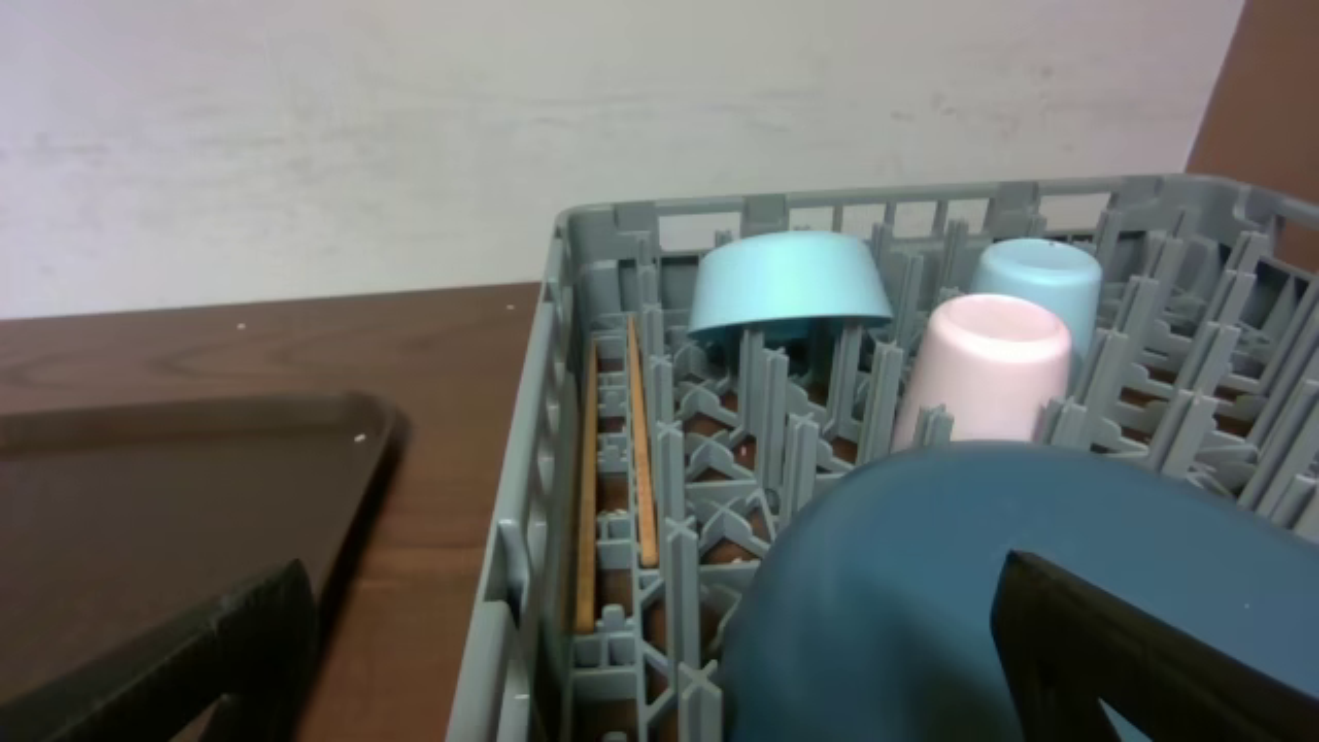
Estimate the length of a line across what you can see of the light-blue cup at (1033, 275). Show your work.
Actual span ≈ 6.3 cm
Opposite edges: (996, 244), (1094, 326)
Apparent span = √((1094 - 996)² + (326 - 244)²) = 128 px
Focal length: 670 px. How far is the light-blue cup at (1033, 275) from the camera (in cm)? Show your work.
Depth = focal length × actual span / apparent span = 670 × 6.3 / 128 = 33.0 cm
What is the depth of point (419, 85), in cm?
52.1
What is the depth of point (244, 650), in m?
0.08
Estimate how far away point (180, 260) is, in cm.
57.7
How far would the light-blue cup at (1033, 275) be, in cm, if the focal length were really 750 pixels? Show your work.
Depth = focal length × actual span / apparent span = 750 × 6.3 / 128 = 36.9 cm
